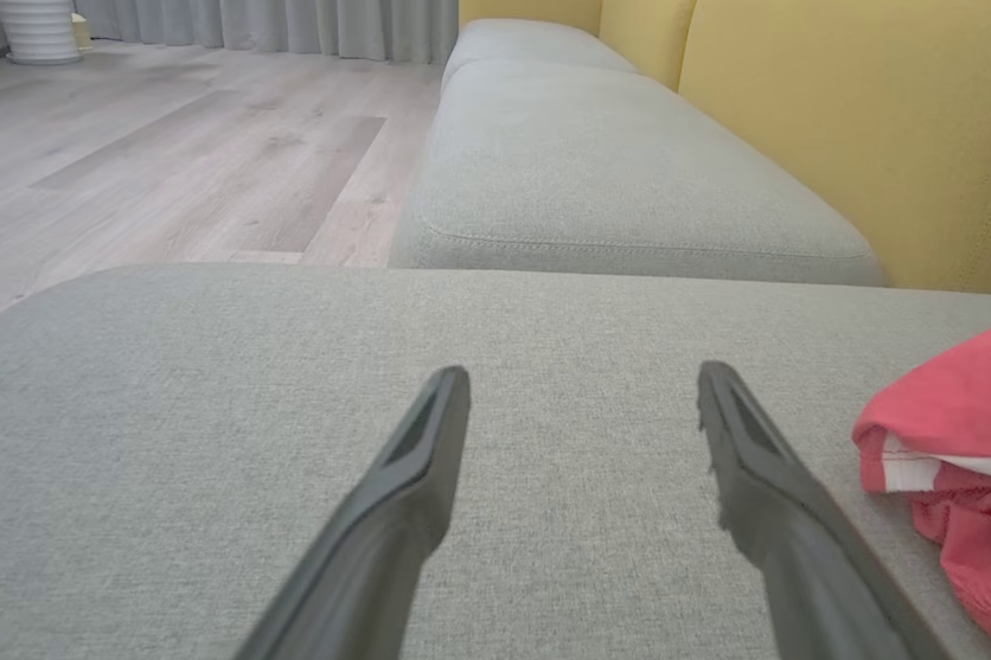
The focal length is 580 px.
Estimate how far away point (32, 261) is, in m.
1.075
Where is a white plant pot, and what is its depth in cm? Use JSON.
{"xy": [34, 2], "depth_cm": 236.1}
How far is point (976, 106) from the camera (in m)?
0.606
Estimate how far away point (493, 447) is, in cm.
26.3
